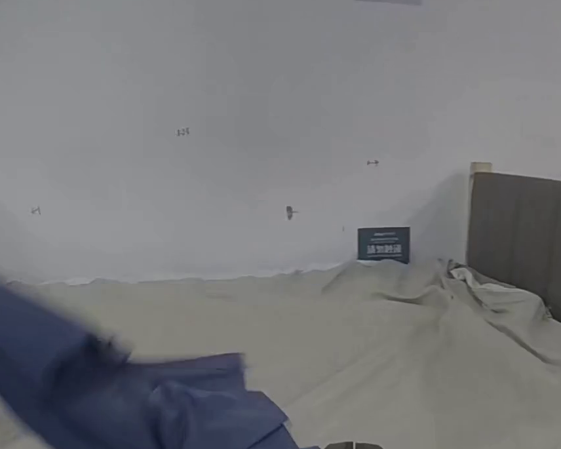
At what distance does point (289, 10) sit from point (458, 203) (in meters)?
0.85

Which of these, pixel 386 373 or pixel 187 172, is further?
pixel 187 172

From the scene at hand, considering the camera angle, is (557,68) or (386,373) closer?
(386,373)

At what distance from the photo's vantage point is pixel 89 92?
1.18m

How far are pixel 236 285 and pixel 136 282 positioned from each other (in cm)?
31.3

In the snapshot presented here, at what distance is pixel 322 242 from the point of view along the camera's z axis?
1.21m

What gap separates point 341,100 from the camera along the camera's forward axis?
3.728ft

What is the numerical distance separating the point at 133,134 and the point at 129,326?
0.69 m

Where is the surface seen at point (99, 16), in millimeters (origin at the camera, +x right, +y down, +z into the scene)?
(-667, -751, 1138)

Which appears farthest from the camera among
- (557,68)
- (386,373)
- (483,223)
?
(557,68)

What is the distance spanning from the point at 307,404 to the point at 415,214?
0.86m

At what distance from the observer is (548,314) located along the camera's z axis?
0.57m

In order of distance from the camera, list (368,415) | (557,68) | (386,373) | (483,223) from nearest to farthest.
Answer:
(368,415), (386,373), (483,223), (557,68)

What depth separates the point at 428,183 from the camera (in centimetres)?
115.4

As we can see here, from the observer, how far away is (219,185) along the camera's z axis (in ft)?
3.95

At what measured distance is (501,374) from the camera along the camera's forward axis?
44.5cm

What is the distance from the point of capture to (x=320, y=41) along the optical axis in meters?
1.11

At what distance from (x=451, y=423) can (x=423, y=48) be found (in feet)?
3.67

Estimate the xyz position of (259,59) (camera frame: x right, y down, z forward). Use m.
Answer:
(-0.083, -0.526, 1.135)

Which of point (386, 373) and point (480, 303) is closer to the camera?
point (386, 373)

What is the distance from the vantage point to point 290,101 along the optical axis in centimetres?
115.0

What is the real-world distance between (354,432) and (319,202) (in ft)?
2.81

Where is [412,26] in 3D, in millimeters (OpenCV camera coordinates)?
(397, -666, 1078)
